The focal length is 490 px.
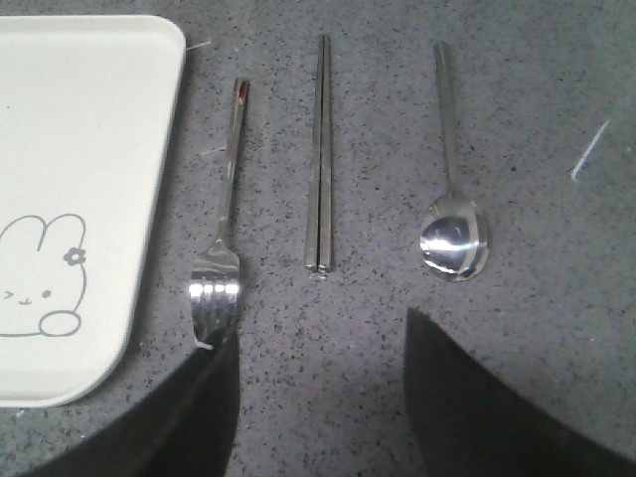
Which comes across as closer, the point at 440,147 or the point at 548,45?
the point at 440,147

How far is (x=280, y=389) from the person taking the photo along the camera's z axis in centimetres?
22.9

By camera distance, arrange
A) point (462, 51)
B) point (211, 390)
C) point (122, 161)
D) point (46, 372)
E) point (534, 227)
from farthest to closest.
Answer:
point (462, 51)
point (122, 161)
point (534, 227)
point (46, 372)
point (211, 390)

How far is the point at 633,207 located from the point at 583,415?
0.125m

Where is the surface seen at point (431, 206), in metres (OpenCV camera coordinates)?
(0.067, -0.012, 0.279)

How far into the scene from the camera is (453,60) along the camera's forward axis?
34.0 centimetres

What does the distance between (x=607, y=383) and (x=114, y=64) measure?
1.143 ft

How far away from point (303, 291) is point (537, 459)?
0.194 meters

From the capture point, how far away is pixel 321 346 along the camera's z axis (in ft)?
0.784

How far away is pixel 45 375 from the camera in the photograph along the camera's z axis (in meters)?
0.233

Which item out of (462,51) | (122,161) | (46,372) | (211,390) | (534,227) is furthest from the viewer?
(462,51)

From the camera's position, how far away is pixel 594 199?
280 mm

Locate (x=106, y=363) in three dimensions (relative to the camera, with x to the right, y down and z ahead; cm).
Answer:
(-9.4, 6.2, 22.3)

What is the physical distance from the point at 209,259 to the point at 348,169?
0.098 m

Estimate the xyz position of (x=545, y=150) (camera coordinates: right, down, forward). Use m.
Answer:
(0.139, -0.046, 0.298)

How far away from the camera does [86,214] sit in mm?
279

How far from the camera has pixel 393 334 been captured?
0.242m

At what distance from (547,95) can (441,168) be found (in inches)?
3.72

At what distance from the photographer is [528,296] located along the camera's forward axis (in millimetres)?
251

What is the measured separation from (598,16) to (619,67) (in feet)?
0.177

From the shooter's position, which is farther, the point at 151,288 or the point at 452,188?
the point at 452,188

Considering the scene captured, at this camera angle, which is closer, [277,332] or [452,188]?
[277,332]

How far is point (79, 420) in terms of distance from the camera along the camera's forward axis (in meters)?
0.224
